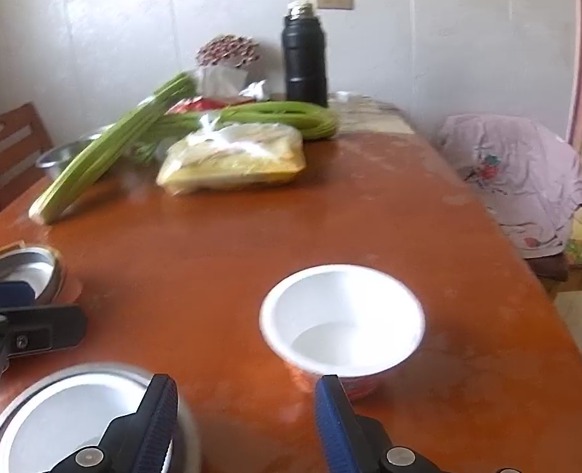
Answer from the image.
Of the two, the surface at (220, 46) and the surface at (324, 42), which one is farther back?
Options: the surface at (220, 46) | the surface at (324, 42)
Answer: the surface at (220, 46)
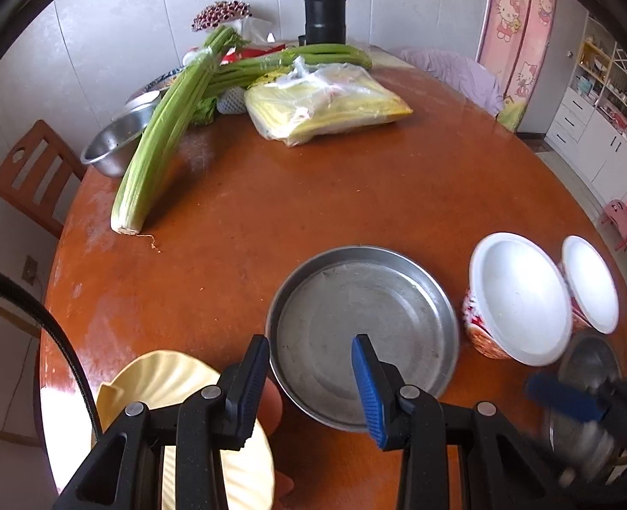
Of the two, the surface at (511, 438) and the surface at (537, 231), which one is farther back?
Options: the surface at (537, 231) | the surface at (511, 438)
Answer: the surface at (537, 231)
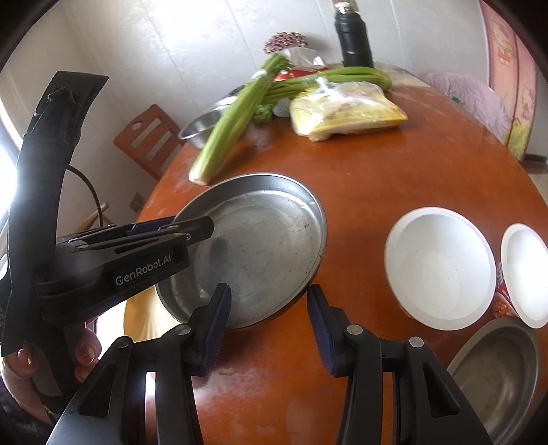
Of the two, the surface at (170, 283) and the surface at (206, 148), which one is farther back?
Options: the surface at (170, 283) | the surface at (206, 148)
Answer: the surface at (206, 148)
